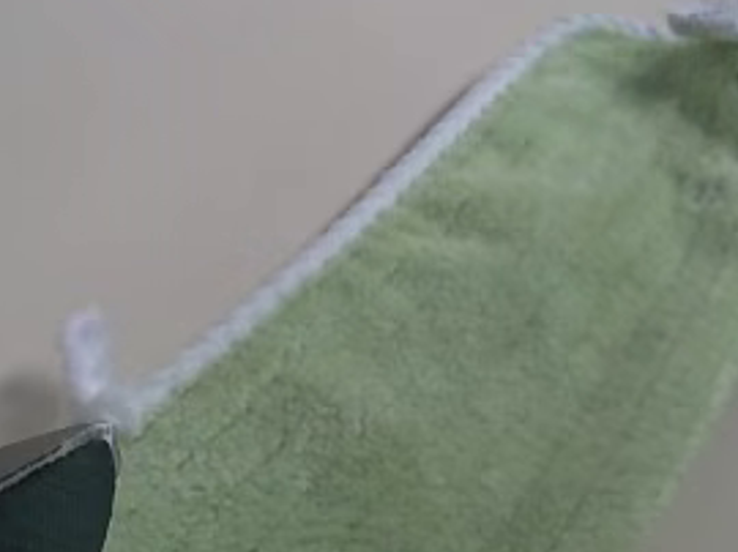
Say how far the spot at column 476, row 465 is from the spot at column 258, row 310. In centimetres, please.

Approximately 7.0 cm

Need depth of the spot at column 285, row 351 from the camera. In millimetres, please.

Approximately 261 mm

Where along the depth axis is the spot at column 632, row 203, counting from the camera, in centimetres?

Approximately 33.1 cm

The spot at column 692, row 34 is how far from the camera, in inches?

Approximately 15.1 in

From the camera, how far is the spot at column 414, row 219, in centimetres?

Approximately 31.2 cm

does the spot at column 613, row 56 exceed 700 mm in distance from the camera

No

